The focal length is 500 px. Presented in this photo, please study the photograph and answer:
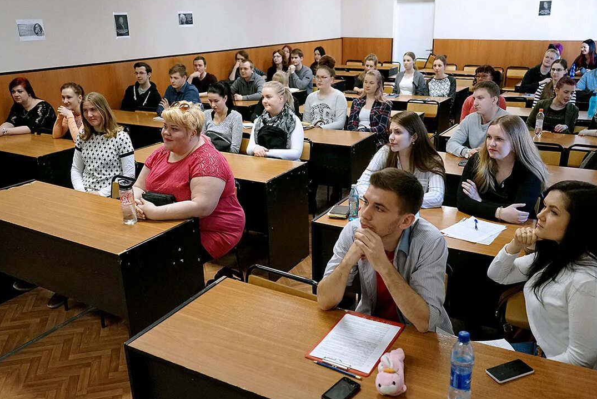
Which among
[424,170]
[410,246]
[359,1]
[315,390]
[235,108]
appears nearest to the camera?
[315,390]

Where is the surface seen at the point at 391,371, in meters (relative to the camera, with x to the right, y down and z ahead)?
(0.29, 0.53, 1.51)

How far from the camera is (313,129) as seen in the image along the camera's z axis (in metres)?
5.39

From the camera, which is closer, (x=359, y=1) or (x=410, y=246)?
(x=410, y=246)

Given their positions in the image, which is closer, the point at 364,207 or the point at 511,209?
the point at 364,207

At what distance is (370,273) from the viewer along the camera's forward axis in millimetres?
2001

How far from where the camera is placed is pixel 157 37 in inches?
303

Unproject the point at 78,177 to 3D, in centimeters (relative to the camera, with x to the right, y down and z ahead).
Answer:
(-169, -17, 382)

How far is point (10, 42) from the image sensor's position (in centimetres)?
577

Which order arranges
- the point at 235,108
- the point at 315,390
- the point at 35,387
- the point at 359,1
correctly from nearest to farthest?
the point at 315,390 → the point at 35,387 → the point at 235,108 → the point at 359,1

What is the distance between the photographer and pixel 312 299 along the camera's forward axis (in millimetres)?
2074

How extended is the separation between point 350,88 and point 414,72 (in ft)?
8.33

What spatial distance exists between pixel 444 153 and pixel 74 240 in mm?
3147

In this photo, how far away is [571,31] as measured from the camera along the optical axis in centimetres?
1063

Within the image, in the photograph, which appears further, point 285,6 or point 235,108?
point 285,6

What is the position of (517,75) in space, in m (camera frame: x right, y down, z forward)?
(4.89, -2.76, 11.05)

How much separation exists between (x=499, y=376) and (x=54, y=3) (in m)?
6.57

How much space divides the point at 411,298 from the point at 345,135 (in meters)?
3.43

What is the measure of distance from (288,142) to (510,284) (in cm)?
227

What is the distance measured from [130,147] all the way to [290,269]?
1571 millimetres

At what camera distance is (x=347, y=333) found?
1.81m

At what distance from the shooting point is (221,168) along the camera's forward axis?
118 inches

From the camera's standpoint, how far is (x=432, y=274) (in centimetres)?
189
